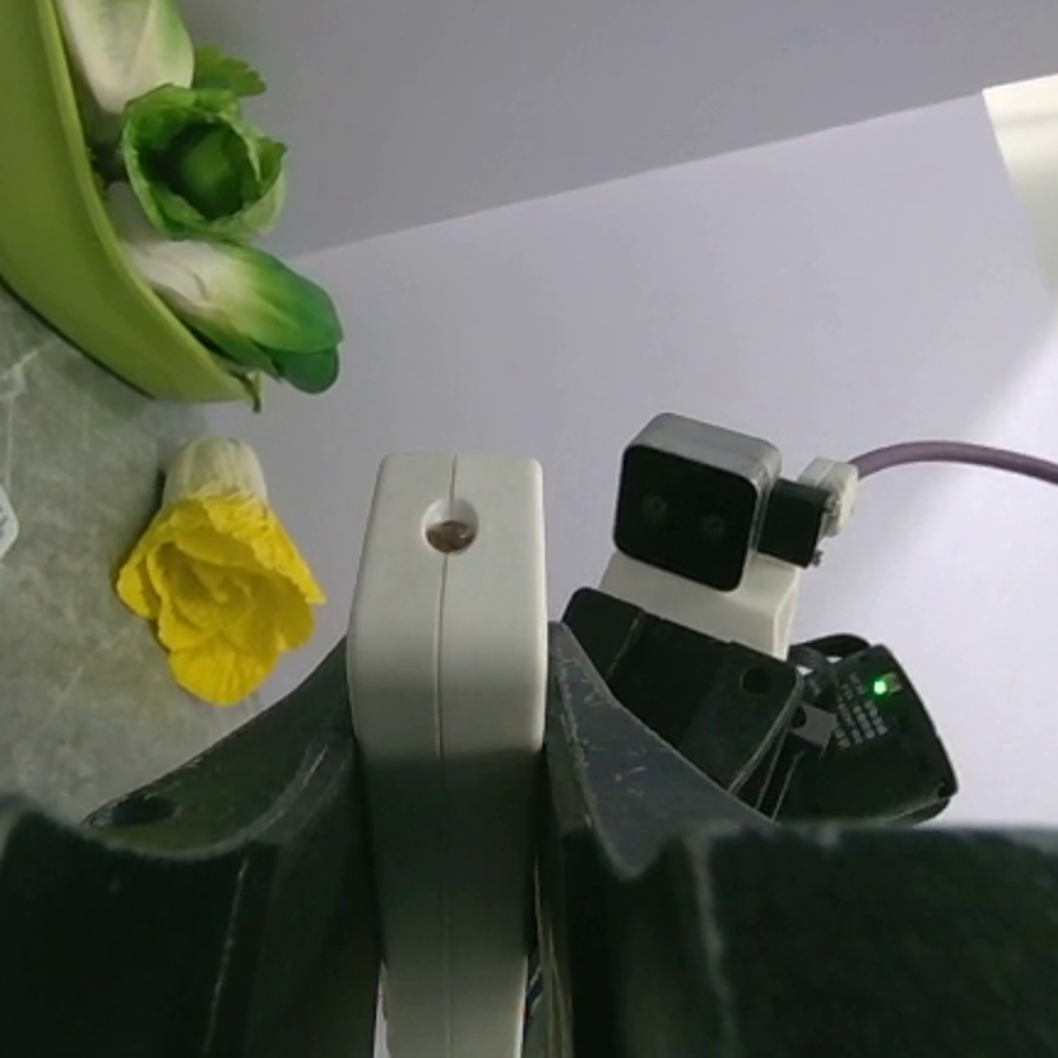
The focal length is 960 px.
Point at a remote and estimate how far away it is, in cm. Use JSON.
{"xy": [445, 665], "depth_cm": 9.0}
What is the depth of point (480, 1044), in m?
0.122
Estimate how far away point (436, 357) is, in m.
0.978
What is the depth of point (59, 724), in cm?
48.4
